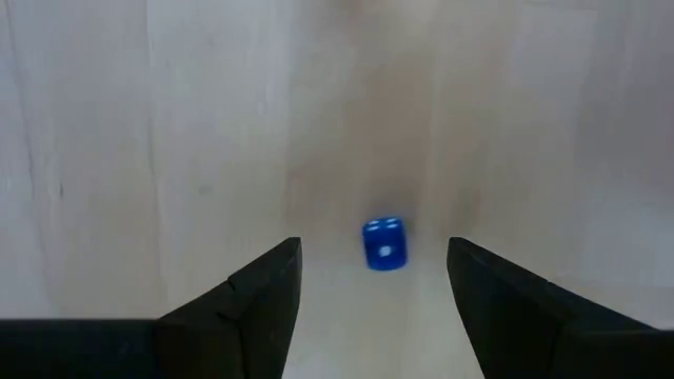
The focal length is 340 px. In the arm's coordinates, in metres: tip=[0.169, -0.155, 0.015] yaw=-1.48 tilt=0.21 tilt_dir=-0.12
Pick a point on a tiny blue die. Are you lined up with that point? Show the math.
Tiny blue die: pixel (383, 244)
Going straight down, the gripper lands at: (367, 243)
Gap right in the picture ≈ 0.006 m
Gap up in the picture ≈ -0.001 m
Picture right, in the arm's axes = (cos(yaw), sin(yaw)) = (cos(-1.48), sin(-1.48)) = (0.091, -0.996)
Picture up, in the arm's axes = (-sin(yaw), cos(yaw)) = (0.996, 0.091)
Move = gap right · picture right + gap up · picture up = 0.006 · (0.091, -0.996) + (-0.001) · (0.996, 0.091) = (0.000, -0.006) m
New position = tip + move = (0.169, -0.155) + (0.000, -0.006) = (0.169, -0.161) m
Length of the move = √(0.000² + (-0.006)²) = 0.006 m
Lined up (within 0.02 m)? 0.006 < 0.02, so yes
